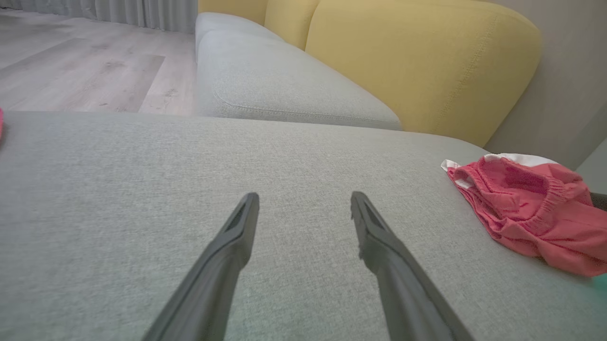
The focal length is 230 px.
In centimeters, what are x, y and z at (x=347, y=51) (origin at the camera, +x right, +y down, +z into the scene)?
(19.5, -58.1, 103.3)

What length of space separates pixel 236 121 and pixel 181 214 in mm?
211

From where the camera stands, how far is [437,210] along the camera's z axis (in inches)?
9.55

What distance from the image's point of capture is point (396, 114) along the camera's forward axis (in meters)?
0.767

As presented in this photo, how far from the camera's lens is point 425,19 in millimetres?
683

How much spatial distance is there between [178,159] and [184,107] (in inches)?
45.21

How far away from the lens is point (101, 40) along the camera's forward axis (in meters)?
1.867

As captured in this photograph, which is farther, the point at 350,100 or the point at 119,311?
the point at 350,100

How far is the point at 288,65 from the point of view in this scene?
766 mm

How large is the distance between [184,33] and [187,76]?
1808 mm

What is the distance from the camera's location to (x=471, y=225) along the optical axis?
239 mm

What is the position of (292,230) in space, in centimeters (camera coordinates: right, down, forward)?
(-0.9, 3.8, 17.6)

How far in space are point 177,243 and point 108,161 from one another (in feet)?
0.375

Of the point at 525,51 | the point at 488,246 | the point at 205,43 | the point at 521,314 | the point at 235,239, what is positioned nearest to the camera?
the point at 235,239

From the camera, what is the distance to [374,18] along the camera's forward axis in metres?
0.875

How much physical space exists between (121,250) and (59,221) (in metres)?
0.048

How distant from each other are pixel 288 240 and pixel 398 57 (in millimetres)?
822

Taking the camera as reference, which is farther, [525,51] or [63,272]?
[525,51]

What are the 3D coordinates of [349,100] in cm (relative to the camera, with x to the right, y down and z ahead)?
(12.7, -22.4, 64.1)

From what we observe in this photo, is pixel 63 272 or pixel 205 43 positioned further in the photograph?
pixel 205 43

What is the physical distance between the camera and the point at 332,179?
0.241m

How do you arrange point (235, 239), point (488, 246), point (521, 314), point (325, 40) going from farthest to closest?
point (325, 40)
point (488, 246)
point (521, 314)
point (235, 239)

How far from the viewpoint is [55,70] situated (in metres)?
1.198
